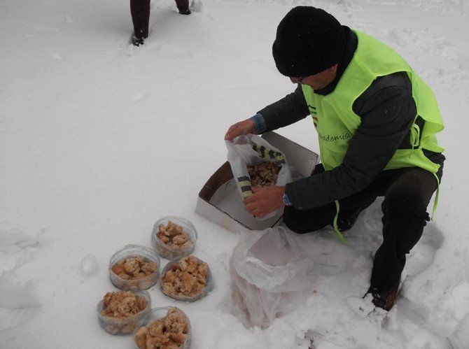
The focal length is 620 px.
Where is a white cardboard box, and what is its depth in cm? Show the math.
Pixel: (229, 196)
Edge pixels: (206, 217), (307, 149)
Size in the image = √((307 − 206)² + (217 − 149)²) = 122 px
True size ≈ 47.6 cm
Distance from the camera = focal length × true size ÷ size in the image = 620 × 47.6 ÷ 122 = 241.9 cm
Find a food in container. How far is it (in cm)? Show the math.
Pixel: (123, 310)
Edge pixels: (99, 321), (150, 298)
Size in the image = √((150 − 99)² + (321 − 298)²) = 56 px
True size ≈ 17.1 cm
Distance from the camera = focal length × true size ÷ size in the image = 620 × 17.1 ÷ 56 = 189.3 cm
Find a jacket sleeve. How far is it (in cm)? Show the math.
Pixel: (364, 145)
Edge pixels: (306, 208), (410, 84)
Size in the image = √((410 − 306)² + (208 − 84)²) = 162 px
True size ≈ 47.9 cm
Distance from the camera = focal length × true size ÷ size in the image = 620 × 47.9 ÷ 162 = 183.3 cm
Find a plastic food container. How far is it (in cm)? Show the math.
Pixel: (124, 322)
Edge pixels: (102, 327), (150, 305)
Size in the image = √((150 − 102)² + (327 − 305)²) = 53 px
True size ≈ 16.3 cm
Distance from the camera = focal length × true size ÷ size in the image = 620 × 16.3 ÷ 53 = 190.7 cm
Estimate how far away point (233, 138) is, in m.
2.299
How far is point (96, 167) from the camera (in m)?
2.496
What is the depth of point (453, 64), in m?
3.302
